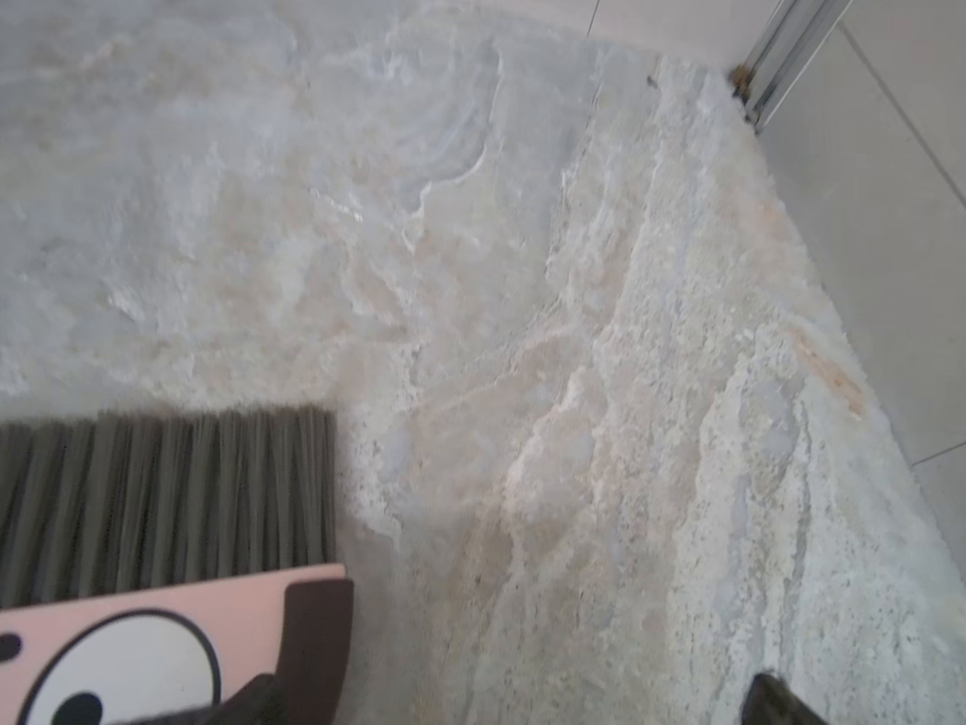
<question>The gripper must shift which way to line up with the brush seen at <88, 488>, left or right?</question>
<answer>Looks like left.</answer>
<question>Estimate how much forward motion is left before the fingertips draw even with the brush seen at <88, 488>. Answer in centimeters.</question>
<answer>Still 6.2 cm.</answer>
